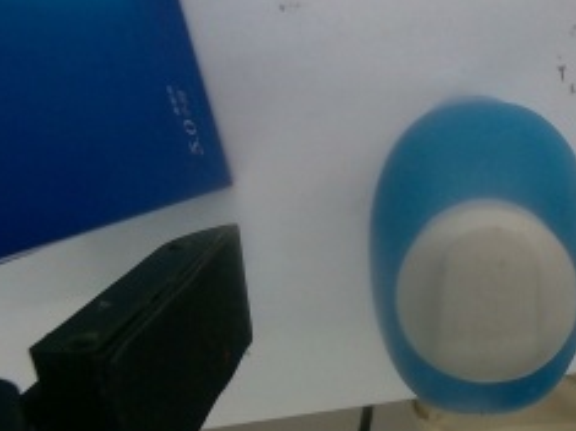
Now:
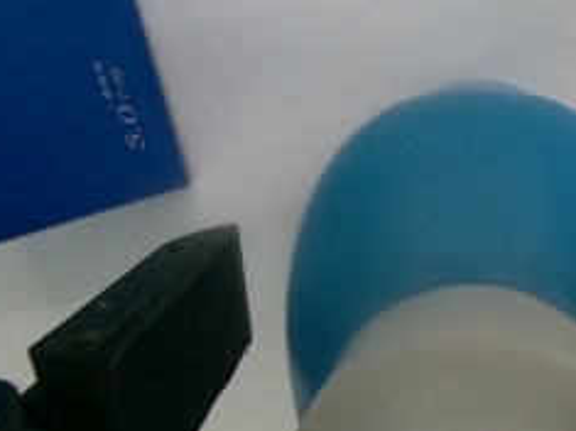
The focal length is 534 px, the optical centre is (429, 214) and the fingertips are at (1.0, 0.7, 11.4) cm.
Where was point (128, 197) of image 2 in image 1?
[179, 196]
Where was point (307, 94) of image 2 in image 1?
[331, 109]
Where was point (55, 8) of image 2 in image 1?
[141, 44]
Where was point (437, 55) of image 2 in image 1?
[436, 75]
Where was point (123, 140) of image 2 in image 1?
[187, 148]
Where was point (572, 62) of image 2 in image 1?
[544, 79]
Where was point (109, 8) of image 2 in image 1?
[174, 43]
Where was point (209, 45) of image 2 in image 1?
[250, 70]
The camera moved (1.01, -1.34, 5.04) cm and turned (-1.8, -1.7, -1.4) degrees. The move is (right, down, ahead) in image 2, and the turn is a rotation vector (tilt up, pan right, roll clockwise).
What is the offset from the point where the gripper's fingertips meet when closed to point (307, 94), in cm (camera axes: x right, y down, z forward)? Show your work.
In image 1: (331, 109)
Lens distortion: small
With the camera's turn undone = (331, 109) rotated by (1.8, 1.7, 1.4) degrees = (349, 90)
Disparity in x = 349 - 307 = 42 px
Pixels from centre = 349 - 429 = -80 px
Depth = (focal length × move right - pixels from centre × move ahead) / disparity = (534 × 1.01 - (-80) × 5.04) / 42 = (539.34 - (-403.2)) / 42 = 942.54 / 42 = 22.4 cm
Right of the camera = (x - centre x) × depth / focal length = (307 - 429) × 22.4 / 534 = -5.1 cm
Down from the camera = (y - centre y) × depth / focal length = (94 - 214) × 22.4 / 534 = -5.0 cm
From the fingertips = (right, down, depth) - fingertips = (-5.1, -5.0, 22.4) - (1.0, 0.7, 11.4) = (-6.1, -5.7, 11.0) cm
Between the fingers? no
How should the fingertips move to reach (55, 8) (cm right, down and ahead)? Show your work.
In image 1: (141, 44)
Lens distortion: small
With the camera's turn undone = (141, 44) rotated by (1.8, 1.7, 1.4) degrees = (163, 21)
Disparity in x = 163 - 55 = 108 px
Pixels from centre = 163 - 429 = -266 px
Depth = (focal length × move right - pixels from centre × move ahead) / disparity = (534 × 1.01 - (-266) × 5.04) / 108 = (539.34 - (-1340.64)) / 108 = 1879.98 / 108 = 17.4 cm
Right of the camera = (x - centre x) × depth / focal length = (55 - 429) × 17.4 / 534 = -12.2 cm
Down from the camera = (y - centre y) × depth / focal length = (8 - 214) × 17.4 / 534 = -6.7 cm
From the fingertips = (right, down, depth) - fingertips = (-12.2, -6.7, 17.4) - (1.0, 0.7, 11.4) = (-13.2, -7.4, 6.0) cm
Between the fingers? no
